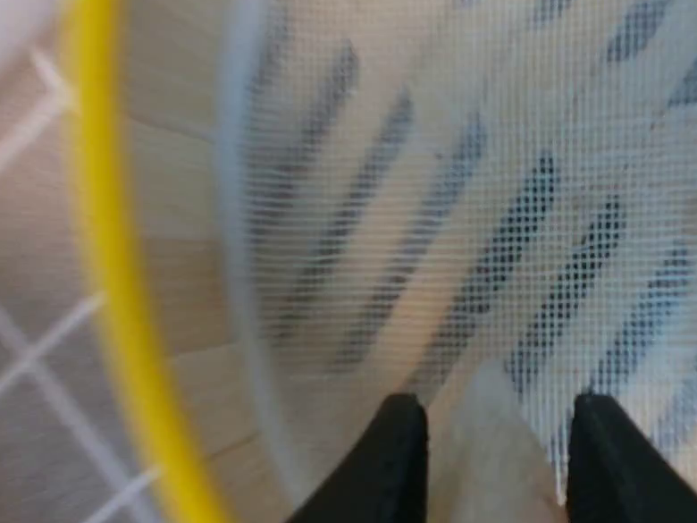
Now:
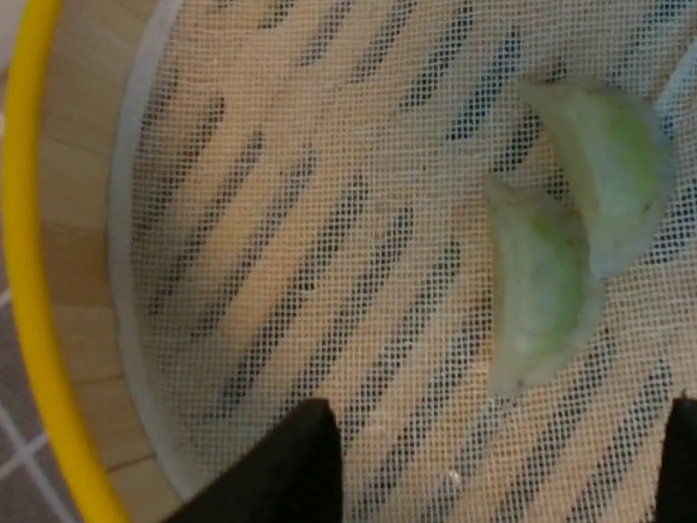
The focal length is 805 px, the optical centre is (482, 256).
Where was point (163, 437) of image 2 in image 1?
hidden
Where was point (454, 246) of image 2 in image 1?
[686, 255]
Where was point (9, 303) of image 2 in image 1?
[94, 314]
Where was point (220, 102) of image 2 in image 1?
[350, 58]
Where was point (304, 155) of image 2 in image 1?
[470, 130]
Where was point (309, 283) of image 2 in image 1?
[483, 305]
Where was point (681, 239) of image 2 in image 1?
out of view
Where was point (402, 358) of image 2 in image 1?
hidden
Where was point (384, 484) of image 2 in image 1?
out of view
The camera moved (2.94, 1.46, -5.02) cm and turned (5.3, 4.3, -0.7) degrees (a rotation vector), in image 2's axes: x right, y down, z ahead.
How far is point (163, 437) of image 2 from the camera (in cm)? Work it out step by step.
Match in image 1: hidden, so can't triangulate
Depth ~ 17.2 cm
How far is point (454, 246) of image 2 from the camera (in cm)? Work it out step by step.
Match in image 1: (686, 255)
Lens distortion: small
Corrected for the turn = (686, 255) rotated by (-5.3, -4.3, 0.7) degrees = (623, 331)
Shift in x = 623 - 454 = 169 px
Pixels from centre = 623 - 482 = 141 px
Depth = (focal length * move right - pixels from centre * move ahead) / shift = (805 * 2.94 - 141 * (-5.02)) / 169 = (2366.7 - (-707.82)) / 169 = 3074.52 / 169 = 18.2 cm
